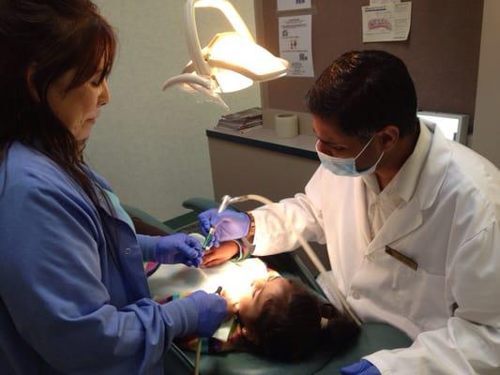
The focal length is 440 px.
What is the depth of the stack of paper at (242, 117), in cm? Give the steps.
Edge pixels: (217, 126), (262, 114)
Physical span ≈ 27.5 cm
Span in pixels = sqrt((262 - 217)^2 + (126 - 114)^2) = 47 px
Distance from the camera = focal length * physical span / span in pixels = 440 * 27.5 / 47 = 257.4 cm
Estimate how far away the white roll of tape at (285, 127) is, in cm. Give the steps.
Edge pixels: (286, 113), (286, 138)
Physical span ≈ 13.0 cm
Span in pixels = 138 - 113 = 25 px
Distance from the camera = focal length * physical span / span in pixels = 440 * 13.0 / 25 = 228.8 cm
